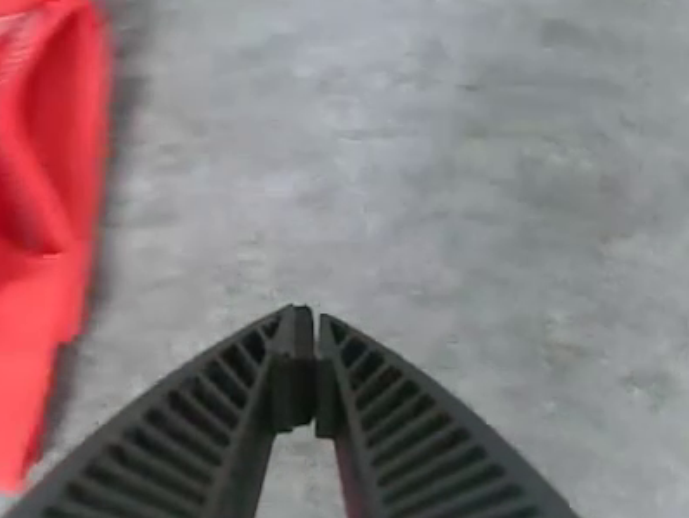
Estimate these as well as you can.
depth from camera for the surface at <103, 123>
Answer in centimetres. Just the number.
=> 23.9
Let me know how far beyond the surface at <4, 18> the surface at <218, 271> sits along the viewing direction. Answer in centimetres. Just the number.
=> 4.7
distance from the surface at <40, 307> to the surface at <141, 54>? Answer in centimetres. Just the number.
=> 8.2
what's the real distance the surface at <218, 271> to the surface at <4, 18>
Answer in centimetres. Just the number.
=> 9.3
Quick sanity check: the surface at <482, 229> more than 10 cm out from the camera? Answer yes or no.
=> Yes
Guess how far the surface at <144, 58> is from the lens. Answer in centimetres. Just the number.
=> 24.1
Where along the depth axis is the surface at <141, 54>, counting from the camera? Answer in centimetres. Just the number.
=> 24.1
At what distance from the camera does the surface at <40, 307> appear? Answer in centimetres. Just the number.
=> 22.7
